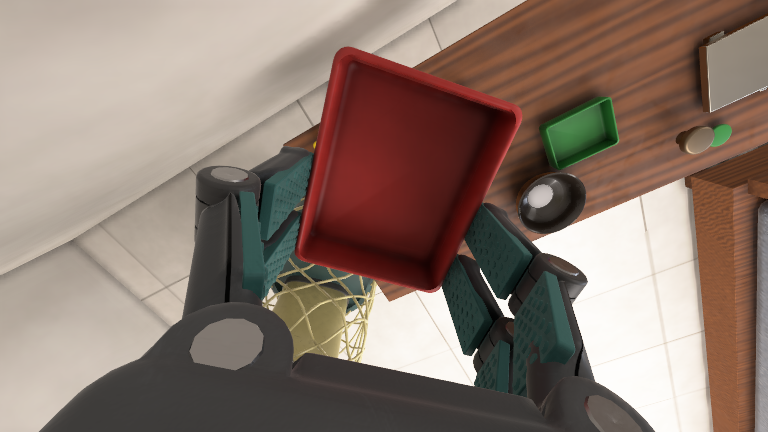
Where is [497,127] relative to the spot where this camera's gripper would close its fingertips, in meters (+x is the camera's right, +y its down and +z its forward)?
(0.052, -0.050, 0.000)

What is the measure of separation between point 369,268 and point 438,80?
0.309 ft

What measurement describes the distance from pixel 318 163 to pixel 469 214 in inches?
2.84

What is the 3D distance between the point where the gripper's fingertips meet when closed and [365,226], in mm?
33

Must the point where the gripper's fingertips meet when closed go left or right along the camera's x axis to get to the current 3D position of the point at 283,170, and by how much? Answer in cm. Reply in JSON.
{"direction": "left", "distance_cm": 3.4}

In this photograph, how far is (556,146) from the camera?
1.550 ft

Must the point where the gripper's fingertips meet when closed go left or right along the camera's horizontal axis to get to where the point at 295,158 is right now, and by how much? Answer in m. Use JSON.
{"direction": "left", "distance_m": 0.034}

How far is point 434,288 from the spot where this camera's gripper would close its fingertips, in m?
0.04

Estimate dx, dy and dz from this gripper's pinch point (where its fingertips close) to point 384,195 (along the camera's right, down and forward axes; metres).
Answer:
(0.000, -0.020, 0.024)

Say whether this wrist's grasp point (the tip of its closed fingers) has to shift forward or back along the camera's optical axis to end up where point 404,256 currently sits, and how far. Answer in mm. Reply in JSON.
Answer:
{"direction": "forward", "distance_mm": 39}

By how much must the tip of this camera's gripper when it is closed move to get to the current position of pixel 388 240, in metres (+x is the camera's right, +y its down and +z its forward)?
(0.003, 0.005, 0.035)

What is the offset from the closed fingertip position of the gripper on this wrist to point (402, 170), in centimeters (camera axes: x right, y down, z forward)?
(1.0, -3.3, 1.8)

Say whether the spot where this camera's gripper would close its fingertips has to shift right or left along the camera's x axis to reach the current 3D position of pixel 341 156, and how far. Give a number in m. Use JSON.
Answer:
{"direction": "left", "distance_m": 0.021}

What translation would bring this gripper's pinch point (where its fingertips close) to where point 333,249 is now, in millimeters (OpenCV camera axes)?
(-28, 9, 27)

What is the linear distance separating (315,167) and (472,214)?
0.07 meters

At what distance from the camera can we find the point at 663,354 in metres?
1.82

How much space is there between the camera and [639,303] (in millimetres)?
1647

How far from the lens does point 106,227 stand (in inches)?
56.16

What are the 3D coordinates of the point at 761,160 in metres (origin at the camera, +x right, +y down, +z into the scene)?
(1.544, -0.227, 1.166)

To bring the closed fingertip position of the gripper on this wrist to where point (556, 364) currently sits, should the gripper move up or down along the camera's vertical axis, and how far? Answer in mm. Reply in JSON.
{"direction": "down", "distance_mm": 21}
